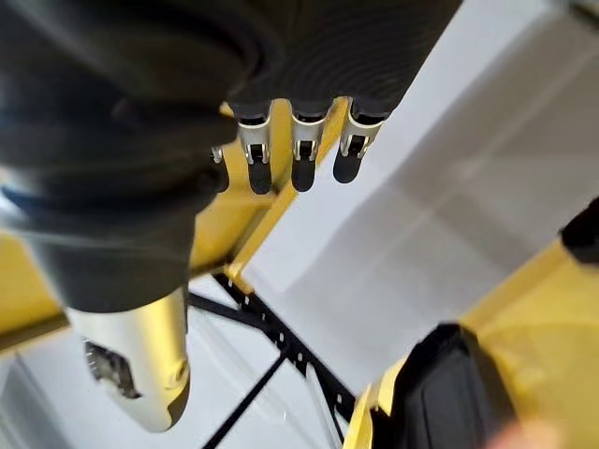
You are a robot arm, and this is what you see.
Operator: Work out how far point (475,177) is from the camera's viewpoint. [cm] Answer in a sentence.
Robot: Point (475,177) lies at roughly 69.5cm from the camera.
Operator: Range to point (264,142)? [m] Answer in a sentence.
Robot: Point (264,142) has a depth from the camera of 0.148m.
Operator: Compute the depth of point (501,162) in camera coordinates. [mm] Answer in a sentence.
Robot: The depth of point (501,162) is 669mm.
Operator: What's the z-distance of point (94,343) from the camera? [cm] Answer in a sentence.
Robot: From where the picture was taken, point (94,343) is about 7.7cm away.
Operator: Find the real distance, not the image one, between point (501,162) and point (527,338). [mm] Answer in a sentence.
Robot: Going straight from point (501,162) to point (527,338) covers 515mm.
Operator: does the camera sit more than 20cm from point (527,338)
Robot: Yep
